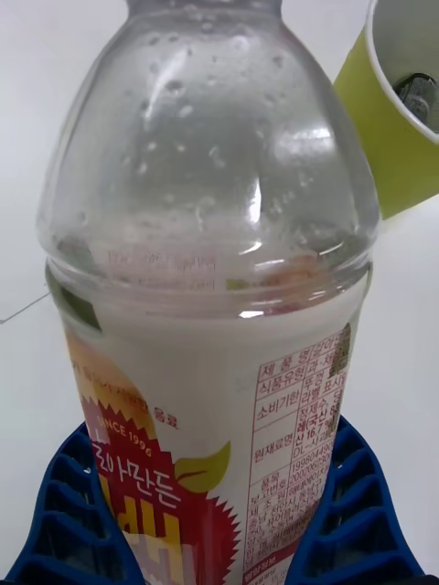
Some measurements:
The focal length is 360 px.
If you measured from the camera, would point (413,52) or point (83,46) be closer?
Of the two, point (413,52) and point (83,46), the one nearest the camera is point (413,52).
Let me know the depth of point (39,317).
In camera coordinates, point (39,317) has a depth of 41.3 cm.
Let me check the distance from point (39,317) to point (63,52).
Straight-line distance, point (39,317) to point (63,52): 36.9 cm.
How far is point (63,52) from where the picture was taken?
The estimated depth of point (63,52) from the camera is 49.0 cm.
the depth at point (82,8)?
Looking through the camera, point (82,8) is about 51.2 cm away.
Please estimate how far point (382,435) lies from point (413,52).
The distance separating point (382,435) and point (413,52) is roughly 47.5 cm.
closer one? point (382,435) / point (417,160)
Looking at point (382,435) and point (417,160), what sits nearer the lens is point (417,160).
